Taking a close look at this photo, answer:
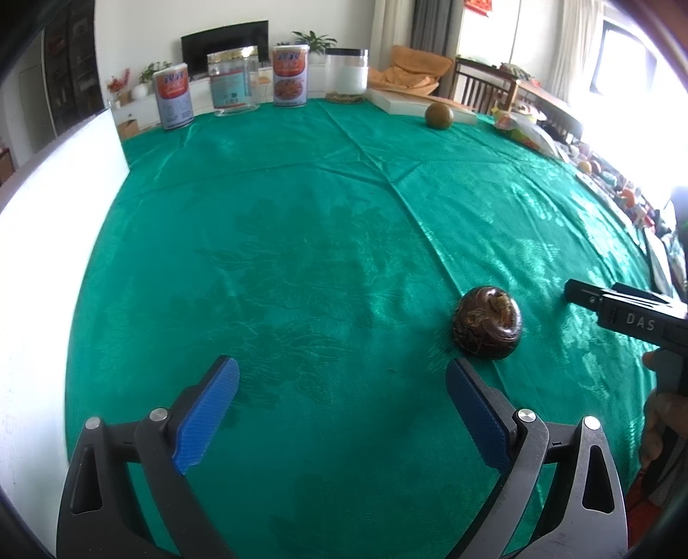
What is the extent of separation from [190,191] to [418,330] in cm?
22.5

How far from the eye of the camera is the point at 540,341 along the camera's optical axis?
0.437 feet

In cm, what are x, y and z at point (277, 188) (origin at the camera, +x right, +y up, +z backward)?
(-5.4, 8.2, -21.2)

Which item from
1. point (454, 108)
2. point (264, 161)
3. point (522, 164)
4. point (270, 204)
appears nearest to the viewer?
point (270, 204)

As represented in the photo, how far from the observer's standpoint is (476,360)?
125 millimetres

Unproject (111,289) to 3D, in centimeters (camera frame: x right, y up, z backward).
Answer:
(-16.4, -0.3, -13.7)

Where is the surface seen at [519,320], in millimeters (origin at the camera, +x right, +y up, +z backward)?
(96, -19, -118)

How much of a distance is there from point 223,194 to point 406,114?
37.2 centimetres

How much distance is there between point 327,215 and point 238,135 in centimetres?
22.4

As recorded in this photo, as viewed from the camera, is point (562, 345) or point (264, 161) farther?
point (264, 161)

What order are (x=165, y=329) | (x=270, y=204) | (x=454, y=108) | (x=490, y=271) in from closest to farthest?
(x=165, y=329) < (x=490, y=271) < (x=270, y=204) < (x=454, y=108)

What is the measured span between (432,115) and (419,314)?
1.223 ft

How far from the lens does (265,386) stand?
113mm

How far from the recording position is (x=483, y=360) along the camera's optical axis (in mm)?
125

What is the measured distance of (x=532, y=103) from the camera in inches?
74.02

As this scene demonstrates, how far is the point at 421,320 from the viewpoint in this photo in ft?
0.460

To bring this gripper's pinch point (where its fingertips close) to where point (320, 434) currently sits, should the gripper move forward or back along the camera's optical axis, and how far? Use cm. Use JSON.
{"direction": "back", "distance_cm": 2.9}

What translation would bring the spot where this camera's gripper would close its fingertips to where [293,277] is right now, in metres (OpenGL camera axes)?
(-0.028, 0.039, -0.023)

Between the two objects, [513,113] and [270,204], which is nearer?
[270,204]

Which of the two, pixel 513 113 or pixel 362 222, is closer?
pixel 362 222

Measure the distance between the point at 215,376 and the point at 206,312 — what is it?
0.053 m

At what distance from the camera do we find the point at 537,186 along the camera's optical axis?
27.9cm

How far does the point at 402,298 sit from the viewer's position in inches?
5.85

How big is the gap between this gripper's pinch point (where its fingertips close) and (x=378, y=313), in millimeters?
30

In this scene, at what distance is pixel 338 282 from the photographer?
15.3cm

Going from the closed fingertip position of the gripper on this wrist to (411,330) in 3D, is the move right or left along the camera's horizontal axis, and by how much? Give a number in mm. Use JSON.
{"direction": "right", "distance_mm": 38}

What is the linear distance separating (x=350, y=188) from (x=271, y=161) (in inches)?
3.73
